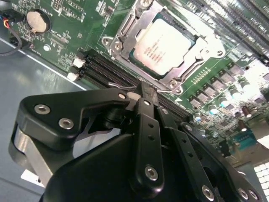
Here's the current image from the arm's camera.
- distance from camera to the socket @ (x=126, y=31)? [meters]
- Depth: 0.154 m.
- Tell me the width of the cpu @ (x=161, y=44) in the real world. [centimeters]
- I'd estimate 4.6 cm.
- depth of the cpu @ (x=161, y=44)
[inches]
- I'd say 6.0 in.
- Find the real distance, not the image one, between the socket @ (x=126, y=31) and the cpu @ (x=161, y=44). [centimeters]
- That's roughly 3.5 cm.
